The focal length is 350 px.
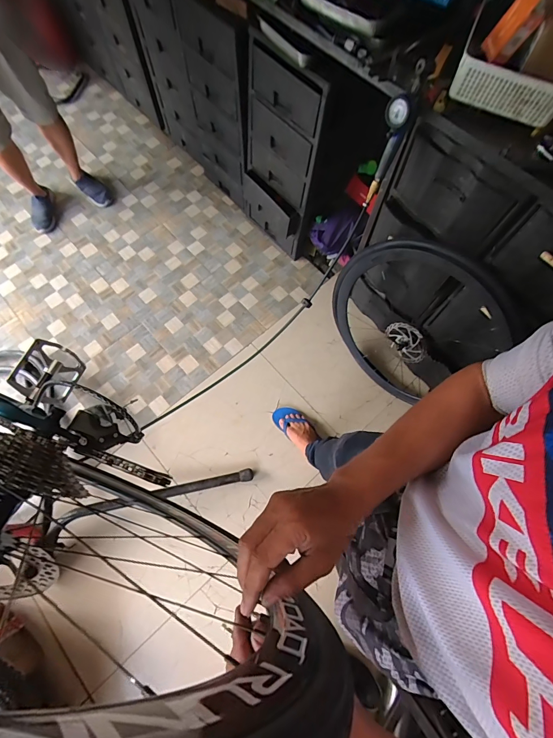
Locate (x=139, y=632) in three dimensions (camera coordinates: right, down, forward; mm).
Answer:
(-449, 862, 1131)

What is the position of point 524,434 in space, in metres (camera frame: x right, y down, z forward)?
(0.183, 0.048, 0.256)

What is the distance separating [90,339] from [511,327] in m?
1.530

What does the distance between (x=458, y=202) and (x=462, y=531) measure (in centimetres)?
85.8

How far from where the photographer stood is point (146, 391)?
1428 mm

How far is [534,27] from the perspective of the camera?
2.342 feet

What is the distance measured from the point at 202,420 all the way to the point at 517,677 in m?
1.256

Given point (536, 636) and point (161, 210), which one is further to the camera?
point (161, 210)

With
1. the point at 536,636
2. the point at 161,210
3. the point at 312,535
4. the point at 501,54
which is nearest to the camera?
the point at 536,636

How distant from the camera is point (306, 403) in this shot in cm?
141.2

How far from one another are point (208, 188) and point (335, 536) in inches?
73.10

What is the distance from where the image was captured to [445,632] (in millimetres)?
281

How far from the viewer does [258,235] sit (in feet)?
5.533

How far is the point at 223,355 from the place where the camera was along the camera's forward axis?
148.2cm

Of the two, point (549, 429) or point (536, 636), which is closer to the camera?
point (536, 636)

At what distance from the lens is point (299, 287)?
1594 millimetres

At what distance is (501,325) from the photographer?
0.909 m

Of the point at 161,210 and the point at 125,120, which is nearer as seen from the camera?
the point at 161,210

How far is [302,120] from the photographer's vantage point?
1.112 meters

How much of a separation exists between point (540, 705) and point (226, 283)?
5.087 feet

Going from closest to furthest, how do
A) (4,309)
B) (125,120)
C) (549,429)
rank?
(549,429)
(4,309)
(125,120)

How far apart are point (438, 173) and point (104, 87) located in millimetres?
2084

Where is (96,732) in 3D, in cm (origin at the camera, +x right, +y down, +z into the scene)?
(-6.1, 12.3, 11.7)
